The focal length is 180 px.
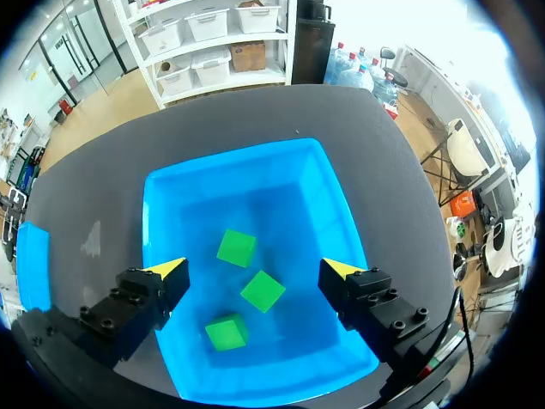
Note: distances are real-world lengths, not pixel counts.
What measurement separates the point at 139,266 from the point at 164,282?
0.160m

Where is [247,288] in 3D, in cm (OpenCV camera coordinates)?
(-2.1, 7.2, 14.4)

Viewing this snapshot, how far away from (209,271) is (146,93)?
2.275 meters

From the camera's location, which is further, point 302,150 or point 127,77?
point 127,77

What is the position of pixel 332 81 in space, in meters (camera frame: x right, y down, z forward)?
(0.520, -1.017, 1.200)

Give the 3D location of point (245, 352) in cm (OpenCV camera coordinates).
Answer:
(-2.6, 16.4, 14.9)

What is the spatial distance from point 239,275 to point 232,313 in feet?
0.147

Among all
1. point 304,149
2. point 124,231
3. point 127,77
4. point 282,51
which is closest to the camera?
point 304,149

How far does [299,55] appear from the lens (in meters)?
1.057

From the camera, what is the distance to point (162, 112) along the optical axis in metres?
0.273

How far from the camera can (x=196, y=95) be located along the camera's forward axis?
3.959 ft

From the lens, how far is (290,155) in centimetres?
16.6

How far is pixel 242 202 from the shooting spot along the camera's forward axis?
8.12 inches

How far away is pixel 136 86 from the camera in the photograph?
149.4cm

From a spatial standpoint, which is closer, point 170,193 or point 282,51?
point 170,193

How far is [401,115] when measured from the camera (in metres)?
1.063

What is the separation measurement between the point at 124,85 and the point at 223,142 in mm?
2958

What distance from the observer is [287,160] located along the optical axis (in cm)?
17.1

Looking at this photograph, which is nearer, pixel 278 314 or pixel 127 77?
pixel 278 314

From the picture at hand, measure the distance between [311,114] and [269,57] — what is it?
5.205ft

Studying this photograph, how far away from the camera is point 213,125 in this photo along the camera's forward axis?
25.8 cm

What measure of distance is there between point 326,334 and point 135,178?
0.335 meters

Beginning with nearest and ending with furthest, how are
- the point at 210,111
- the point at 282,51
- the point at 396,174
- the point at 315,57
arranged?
the point at 396,174
the point at 210,111
the point at 315,57
the point at 282,51
